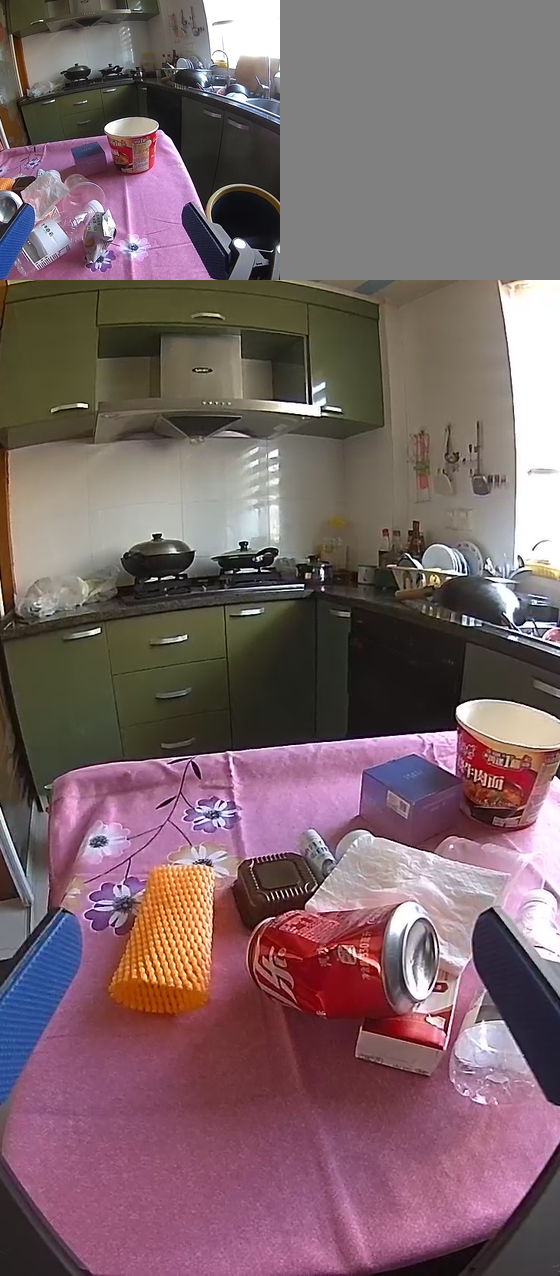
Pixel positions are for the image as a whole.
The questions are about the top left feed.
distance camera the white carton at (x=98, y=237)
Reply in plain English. The distance between the lens and the white carton at (x=98, y=237) is 21.3 centimeters.
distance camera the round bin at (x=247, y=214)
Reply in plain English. The distance between the lens and the round bin at (x=247, y=214) is 41.2 centimeters.
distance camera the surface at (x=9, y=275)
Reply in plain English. The distance between the lens and the surface at (x=9, y=275) is 16.4 centimeters.
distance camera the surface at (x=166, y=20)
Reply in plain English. The distance between the lens and the surface at (x=166, y=20) is 180.3 centimeters.
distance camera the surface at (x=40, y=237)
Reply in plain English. The distance between the lens and the surface at (x=40, y=237) is 19.1 centimeters.
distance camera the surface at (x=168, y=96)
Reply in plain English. The distance between the lens and the surface at (x=168, y=96) is 128.6 centimeters.
